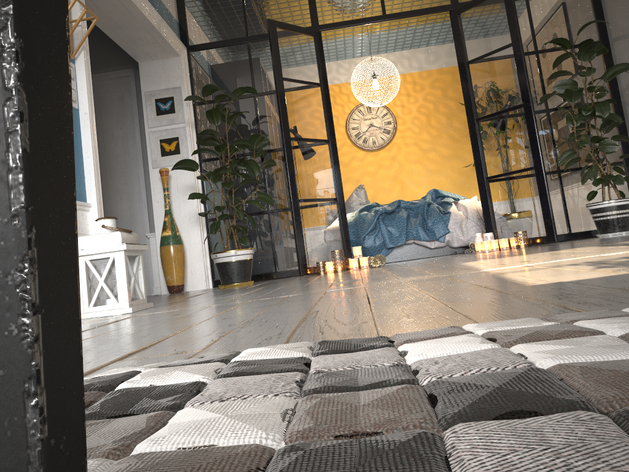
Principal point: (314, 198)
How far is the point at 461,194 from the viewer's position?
7.67 metres

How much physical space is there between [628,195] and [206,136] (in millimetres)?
3845

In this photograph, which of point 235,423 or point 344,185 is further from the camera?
point 344,185

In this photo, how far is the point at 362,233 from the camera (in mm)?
5448

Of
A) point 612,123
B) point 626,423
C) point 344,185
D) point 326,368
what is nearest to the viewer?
point 626,423

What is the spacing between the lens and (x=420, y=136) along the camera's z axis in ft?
25.6

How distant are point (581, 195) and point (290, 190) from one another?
105 inches

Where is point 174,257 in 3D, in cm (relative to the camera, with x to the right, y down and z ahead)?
(-122, 51, 472)

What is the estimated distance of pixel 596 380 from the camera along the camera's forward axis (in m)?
0.37

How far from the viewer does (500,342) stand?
56 centimetres

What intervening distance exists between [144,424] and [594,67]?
5589 millimetres

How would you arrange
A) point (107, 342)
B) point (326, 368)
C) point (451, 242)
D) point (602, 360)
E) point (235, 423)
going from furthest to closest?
1. point (451, 242)
2. point (107, 342)
3. point (326, 368)
4. point (602, 360)
5. point (235, 423)

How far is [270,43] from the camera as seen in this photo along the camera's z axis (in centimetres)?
485

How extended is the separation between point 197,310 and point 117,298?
0.71m

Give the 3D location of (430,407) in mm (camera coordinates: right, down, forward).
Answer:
(80, 144, 376)

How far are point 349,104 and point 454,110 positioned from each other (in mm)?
1508

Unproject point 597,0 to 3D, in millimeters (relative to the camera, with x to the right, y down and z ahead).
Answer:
(2673, -1871, 5124)

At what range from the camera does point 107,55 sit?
554 centimetres

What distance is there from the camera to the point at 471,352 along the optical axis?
1.72 feet

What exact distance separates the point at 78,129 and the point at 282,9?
9.66ft

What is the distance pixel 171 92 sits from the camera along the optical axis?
5.18 m

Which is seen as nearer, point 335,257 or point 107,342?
point 107,342

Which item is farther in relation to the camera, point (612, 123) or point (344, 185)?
point (344, 185)
